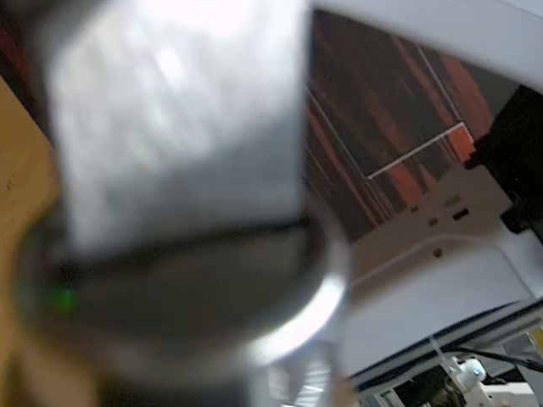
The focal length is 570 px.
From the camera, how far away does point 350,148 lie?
65.7 cm

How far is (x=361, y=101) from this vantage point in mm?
634

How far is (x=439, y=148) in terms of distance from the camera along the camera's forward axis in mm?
659

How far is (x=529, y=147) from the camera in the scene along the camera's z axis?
0.31 meters

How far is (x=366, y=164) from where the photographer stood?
66.5 cm

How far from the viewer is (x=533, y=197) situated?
1.006 ft

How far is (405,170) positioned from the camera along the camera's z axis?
2.195 feet

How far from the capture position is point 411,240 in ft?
1.07
